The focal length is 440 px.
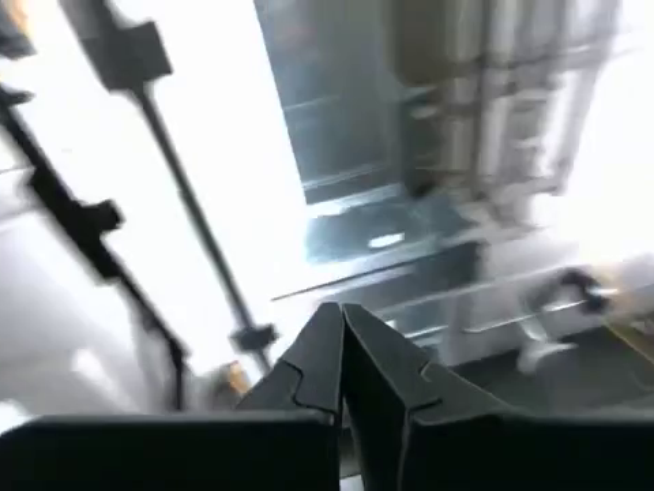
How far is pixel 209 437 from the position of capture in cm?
3.4

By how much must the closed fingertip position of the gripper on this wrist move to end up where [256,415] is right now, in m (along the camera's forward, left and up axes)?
(-0.075, 0.010, 0.006)

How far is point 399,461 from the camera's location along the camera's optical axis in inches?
2.49

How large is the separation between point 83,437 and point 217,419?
0.011 metres

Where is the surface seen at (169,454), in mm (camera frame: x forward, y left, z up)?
(34, 12, -17)

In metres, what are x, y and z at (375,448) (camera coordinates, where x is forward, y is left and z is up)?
(0.076, -0.008, -0.035)

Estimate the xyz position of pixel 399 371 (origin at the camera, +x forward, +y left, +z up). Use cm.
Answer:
(7.1, -1.1, -2.0)

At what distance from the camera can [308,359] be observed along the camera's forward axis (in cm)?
7.4

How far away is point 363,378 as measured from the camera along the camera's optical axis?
82 millimetres

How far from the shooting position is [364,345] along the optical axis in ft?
0.267

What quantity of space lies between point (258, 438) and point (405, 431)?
3.3 cm

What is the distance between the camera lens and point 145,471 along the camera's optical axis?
35mm

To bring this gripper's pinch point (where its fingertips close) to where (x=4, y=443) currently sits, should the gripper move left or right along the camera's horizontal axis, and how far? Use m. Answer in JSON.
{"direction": "left", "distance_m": 0.030}

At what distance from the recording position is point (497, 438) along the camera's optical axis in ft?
0.125

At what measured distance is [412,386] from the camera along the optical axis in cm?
6.6

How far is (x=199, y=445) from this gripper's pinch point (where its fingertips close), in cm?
7.7

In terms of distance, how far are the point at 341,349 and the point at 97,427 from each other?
51 millimetres

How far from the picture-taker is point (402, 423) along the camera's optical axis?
0.200 ft

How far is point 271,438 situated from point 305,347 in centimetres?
4.5
